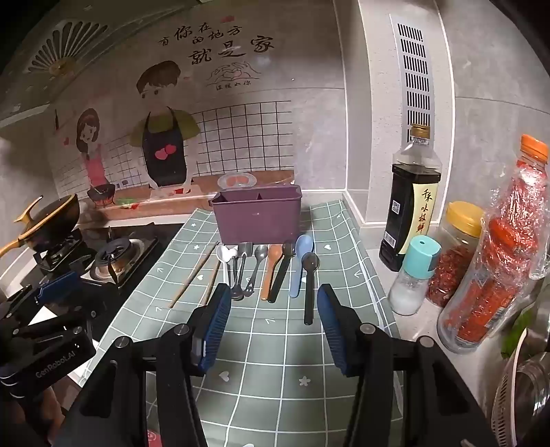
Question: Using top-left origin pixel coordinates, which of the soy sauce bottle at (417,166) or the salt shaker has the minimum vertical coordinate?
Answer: the soy sauce bottle

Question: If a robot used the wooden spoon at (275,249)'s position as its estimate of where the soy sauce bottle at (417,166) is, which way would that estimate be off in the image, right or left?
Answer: left

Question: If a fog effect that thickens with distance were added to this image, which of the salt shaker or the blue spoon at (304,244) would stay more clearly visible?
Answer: the salt shaker

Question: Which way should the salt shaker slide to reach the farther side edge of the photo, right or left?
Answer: left

